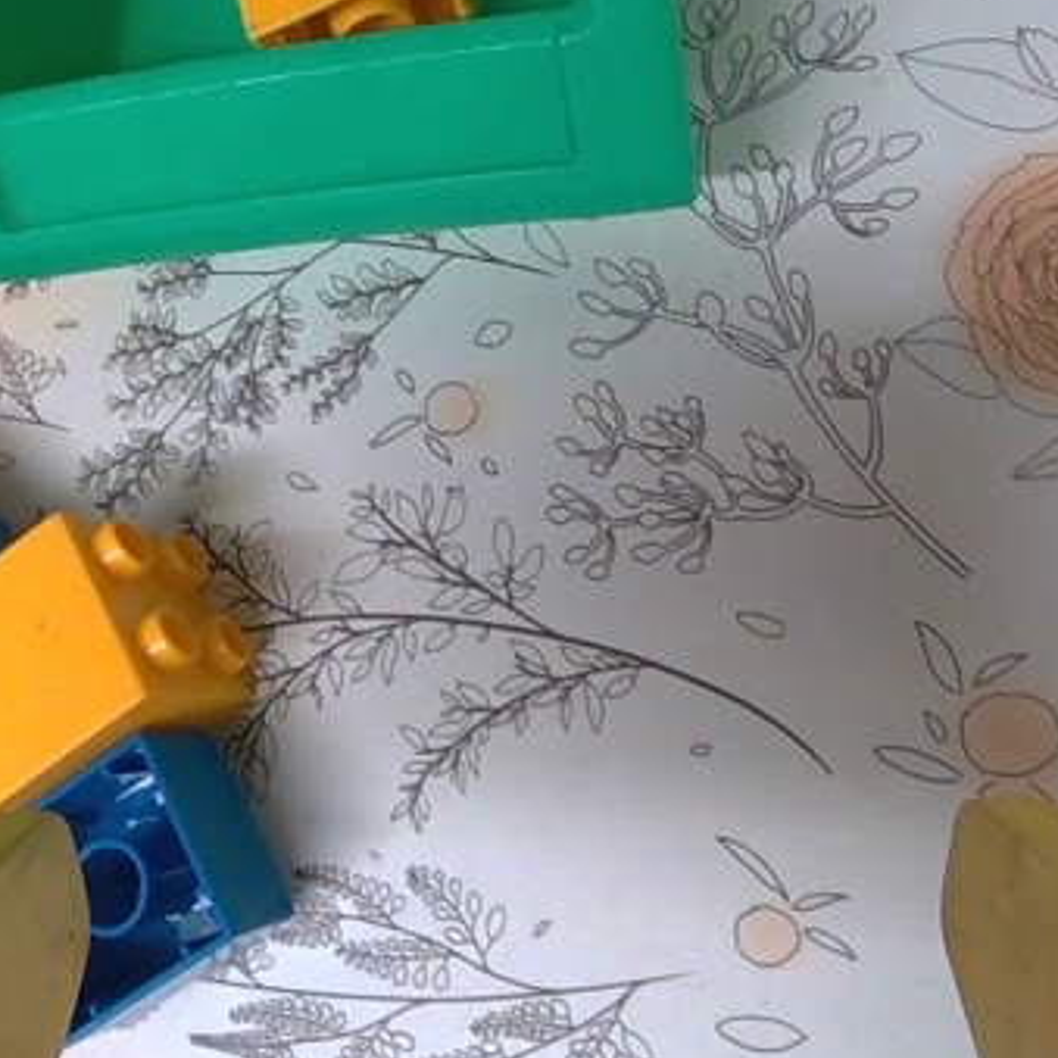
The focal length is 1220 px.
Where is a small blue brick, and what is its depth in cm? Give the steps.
Position in the image: (182, 875)
Edge pixels: (77, 778), (189, 969)
Span in pixels = √((189 − 77)² + (969 − 778)²) = 221 px
Actual span ≈ 3.1 cm
Distance from the camera = focal length × actual span ÷ span in pixels = 1220 × 3.1 ÷ 221 = 17.1 cm
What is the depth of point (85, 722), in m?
0.168
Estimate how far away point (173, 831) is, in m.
0.171
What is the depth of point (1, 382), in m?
0.225
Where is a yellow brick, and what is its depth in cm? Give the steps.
Position in the image: (85, 641)
Edge pixels: (12, 546), (98, 753)
Span in pixels = √((98 − 12)² + (753 − 546)²) = 224 px
Actual span ≈ 3.3 cm
Distance from the camera = focal length × actual span ÷ span in pixels = 1220 × 3.3 ÷ 224 = 18.0 cm
